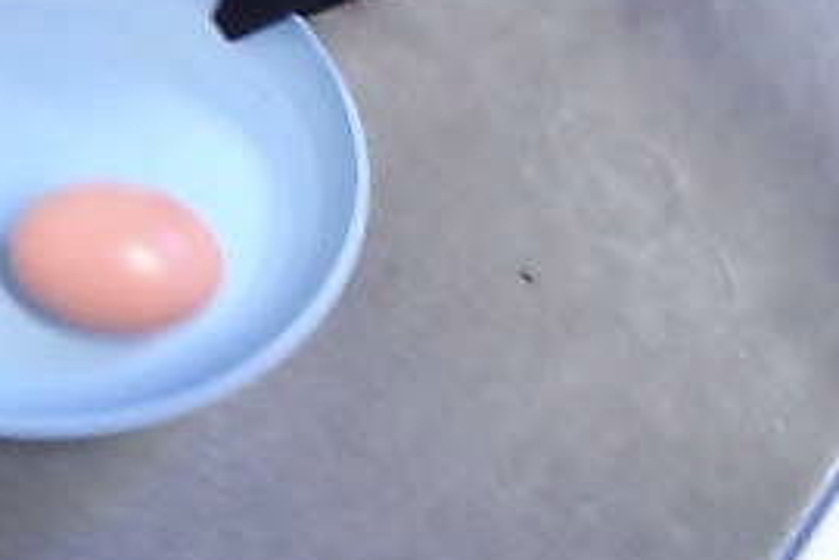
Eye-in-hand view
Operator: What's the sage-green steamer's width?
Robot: I can't find the sage-green steamer in this picture.
Operator: Any idea how wide the brownish-pink egg is?
Robot: Around 67mm, I'd say.
